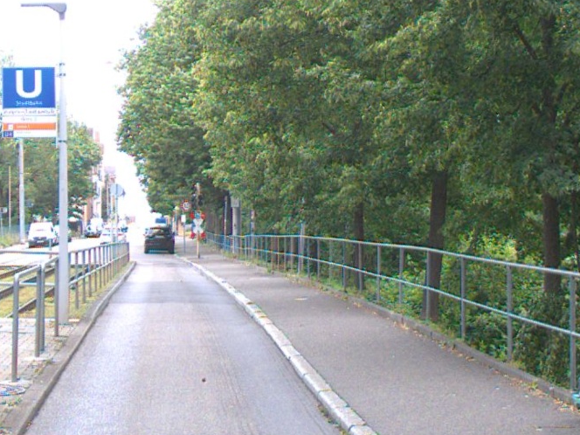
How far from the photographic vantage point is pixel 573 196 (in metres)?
15.0

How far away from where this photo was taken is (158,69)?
6443 centimetres

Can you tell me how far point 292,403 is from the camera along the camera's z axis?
1199cm

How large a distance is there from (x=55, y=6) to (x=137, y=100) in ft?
185

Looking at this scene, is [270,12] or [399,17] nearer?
[399,17]

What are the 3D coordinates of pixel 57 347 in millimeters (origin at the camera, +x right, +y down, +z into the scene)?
(-2597, 1377, 15623)

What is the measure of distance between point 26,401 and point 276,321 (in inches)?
347

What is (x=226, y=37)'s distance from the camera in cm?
2187

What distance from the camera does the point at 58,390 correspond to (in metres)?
12.3

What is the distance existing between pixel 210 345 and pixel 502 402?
5954 mm

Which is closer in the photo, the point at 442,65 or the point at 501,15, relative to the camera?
the point at 501,15

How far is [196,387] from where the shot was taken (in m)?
12.8

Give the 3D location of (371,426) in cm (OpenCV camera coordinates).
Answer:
(59, 145, 1029)

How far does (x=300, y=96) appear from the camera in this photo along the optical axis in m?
22.0

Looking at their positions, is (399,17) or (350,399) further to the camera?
(399,17)

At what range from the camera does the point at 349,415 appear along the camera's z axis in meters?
10.8

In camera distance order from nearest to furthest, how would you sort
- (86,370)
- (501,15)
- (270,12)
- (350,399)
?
1. (350,399)
2. (501,15)
3. (86,370)
4. (270,12)

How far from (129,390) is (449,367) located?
10.3ft

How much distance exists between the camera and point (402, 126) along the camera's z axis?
48.8 feet

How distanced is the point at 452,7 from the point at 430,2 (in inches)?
43.7

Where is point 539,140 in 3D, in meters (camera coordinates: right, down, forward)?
(2.46, -0.72, 14.15)

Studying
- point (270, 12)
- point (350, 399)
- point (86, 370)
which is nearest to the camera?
point (350, 399)

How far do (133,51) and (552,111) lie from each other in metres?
64.9
